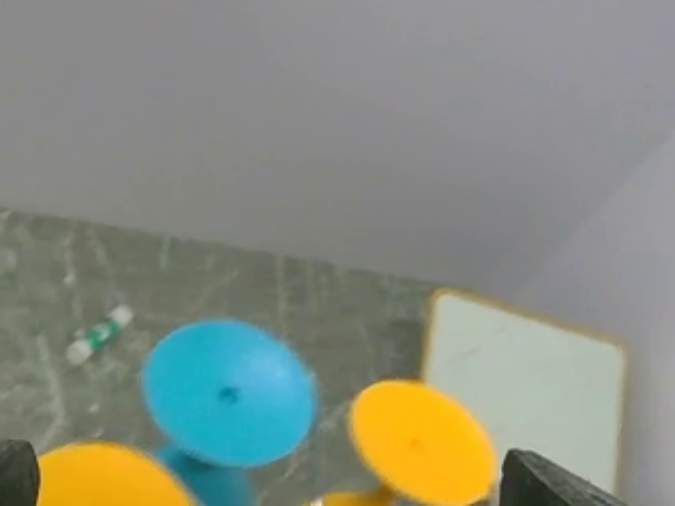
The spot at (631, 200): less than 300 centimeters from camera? Yes.
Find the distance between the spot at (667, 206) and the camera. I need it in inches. 41 inches.
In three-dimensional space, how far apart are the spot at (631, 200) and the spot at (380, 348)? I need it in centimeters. 37 centimeters.
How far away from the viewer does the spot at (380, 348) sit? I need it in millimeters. 1010 millimeters.
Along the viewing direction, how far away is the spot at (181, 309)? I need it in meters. 0.88 meters.
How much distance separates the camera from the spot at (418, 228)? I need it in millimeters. 1077 millimeters.
